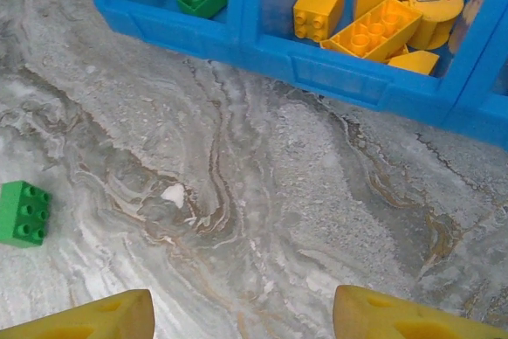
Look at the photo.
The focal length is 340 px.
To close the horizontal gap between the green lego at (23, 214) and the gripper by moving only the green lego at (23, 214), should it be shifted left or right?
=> right
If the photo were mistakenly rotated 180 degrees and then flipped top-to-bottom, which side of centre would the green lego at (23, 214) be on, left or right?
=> right
